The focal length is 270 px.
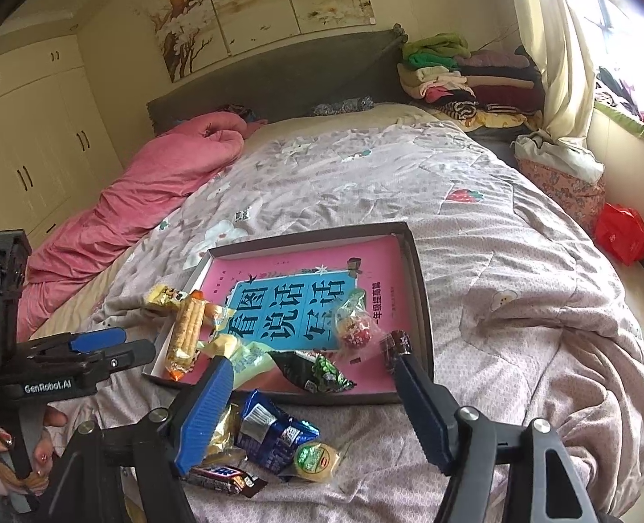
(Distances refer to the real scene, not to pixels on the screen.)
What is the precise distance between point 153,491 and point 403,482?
0.605 ft

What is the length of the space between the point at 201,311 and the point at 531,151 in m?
1.55

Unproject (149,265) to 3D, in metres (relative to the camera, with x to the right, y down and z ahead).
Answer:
(-0.361, 0.000, 0.492)

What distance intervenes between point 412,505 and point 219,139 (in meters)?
1.34

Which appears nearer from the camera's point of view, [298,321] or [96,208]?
[298,321]

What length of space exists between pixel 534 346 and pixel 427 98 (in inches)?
63.97

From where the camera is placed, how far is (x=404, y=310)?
0.888 ft

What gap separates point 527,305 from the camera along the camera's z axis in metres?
0.23

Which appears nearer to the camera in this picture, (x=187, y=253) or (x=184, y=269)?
(x=184, y=269)

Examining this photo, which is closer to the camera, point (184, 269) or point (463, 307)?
point (463, 307)

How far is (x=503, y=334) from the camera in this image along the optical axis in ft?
0.76

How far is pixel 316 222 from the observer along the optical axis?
0.47 metres

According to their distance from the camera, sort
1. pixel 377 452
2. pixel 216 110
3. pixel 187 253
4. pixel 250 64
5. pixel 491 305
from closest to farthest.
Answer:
pixel 377 452 < pixel 491 305 < pixel 187 253 < pixel 250 64 < pixel 216 110

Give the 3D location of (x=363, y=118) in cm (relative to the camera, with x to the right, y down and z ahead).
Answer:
(22.3, -77.9, 132.3)

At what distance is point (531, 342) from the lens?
0.21m

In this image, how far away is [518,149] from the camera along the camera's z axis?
43.63 inches

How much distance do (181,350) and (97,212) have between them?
0.70 m

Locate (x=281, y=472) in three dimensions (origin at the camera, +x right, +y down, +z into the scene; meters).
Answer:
(-0.032, 0.169, 0.170)

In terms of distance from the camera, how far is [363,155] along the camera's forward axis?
2.361 feet

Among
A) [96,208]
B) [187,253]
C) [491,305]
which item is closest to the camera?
[491,305]

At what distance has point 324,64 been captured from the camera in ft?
5.29

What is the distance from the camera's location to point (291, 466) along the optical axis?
0.17 metres

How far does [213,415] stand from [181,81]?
271.8 cm
